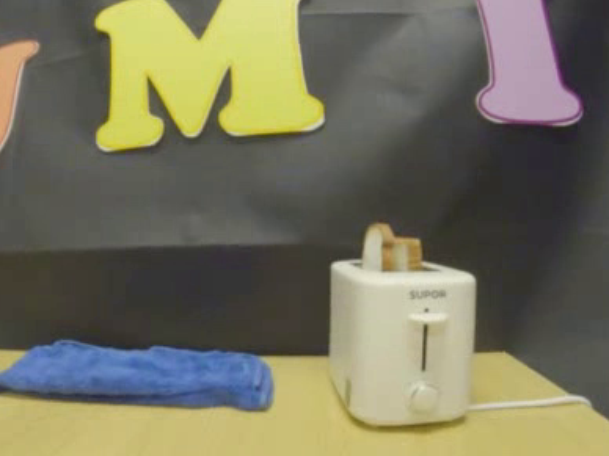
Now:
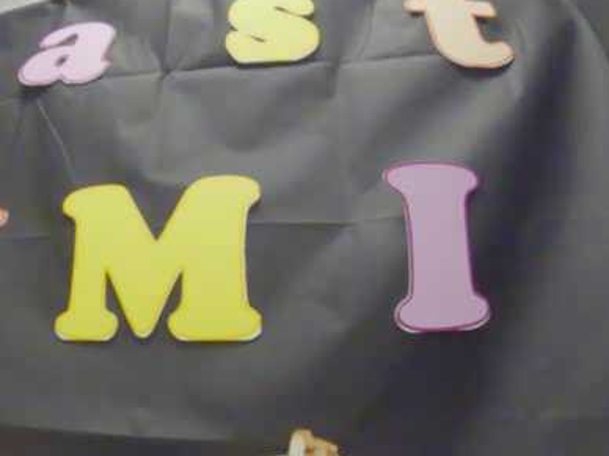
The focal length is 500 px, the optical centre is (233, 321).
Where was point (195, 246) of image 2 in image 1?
[243, 39]
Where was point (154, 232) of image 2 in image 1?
[196, 32]
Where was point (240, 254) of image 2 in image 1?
[294, 43]
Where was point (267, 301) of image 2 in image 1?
[329, 89]
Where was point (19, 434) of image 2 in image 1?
[64, 264]
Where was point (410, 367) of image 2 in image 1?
[495, 167]
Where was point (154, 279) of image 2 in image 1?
[200, 77]
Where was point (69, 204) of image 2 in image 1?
[102, 20]
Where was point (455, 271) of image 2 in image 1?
[540, 63]
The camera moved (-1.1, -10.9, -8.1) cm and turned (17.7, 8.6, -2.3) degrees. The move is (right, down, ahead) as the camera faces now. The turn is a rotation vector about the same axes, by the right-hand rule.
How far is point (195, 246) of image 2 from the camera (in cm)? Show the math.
In image 1: (243, 39)
Lens distortion: too large to triangulate
Depth by eye ≈ 83.0 cm
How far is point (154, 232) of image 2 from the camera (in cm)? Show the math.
In image 1: (196, 32)
Lens distortion: too large to triangulate
Depth by eye ≈ 85.1 cm
